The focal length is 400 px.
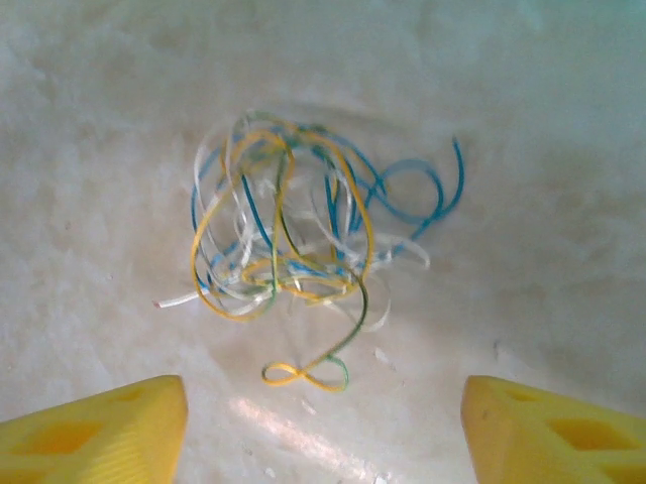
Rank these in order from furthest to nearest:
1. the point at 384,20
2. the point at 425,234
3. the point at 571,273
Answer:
1. the point at 384,20
2. the point at 425,234
3. the point at 571,273

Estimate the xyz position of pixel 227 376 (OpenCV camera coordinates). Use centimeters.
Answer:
(-5.0, 6.8, 20.8)

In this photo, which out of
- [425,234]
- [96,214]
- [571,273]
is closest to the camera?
[571,273]

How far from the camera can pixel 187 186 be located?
0.776 ft

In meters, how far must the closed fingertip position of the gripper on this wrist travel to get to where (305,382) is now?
0.103

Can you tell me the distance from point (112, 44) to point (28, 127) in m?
0.096

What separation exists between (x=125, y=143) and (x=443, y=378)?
0.786 ft

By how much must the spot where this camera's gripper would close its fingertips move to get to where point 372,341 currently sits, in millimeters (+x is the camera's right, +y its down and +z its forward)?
(22, 8, 89)

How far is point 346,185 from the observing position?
0.649 ft

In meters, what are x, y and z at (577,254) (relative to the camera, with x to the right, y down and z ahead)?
(0.101, 0.003, 0.157)

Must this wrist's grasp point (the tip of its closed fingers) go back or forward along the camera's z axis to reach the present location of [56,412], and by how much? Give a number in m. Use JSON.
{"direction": "back", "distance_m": 0.022}

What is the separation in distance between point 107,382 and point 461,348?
0.205m

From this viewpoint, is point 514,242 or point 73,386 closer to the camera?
point 514,242

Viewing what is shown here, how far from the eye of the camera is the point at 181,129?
9.64 inches

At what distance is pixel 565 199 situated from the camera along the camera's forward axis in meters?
0.161

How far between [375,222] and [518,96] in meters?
0.084

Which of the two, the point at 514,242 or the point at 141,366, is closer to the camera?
the point at 514,242

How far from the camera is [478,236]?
172 mm

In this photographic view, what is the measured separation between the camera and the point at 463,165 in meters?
0.178

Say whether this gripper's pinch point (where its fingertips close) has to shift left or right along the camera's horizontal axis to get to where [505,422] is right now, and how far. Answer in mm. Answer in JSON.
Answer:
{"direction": "right", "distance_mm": 34}

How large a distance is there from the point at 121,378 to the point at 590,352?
241 millimetres

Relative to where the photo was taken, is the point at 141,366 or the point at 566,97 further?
the point at 141,366

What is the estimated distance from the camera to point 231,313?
212 mm

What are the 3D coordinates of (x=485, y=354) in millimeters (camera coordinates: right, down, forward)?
(67, 45, 164)

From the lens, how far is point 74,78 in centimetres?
29.3

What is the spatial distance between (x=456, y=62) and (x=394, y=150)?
0.050 m

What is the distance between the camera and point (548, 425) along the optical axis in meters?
0.068
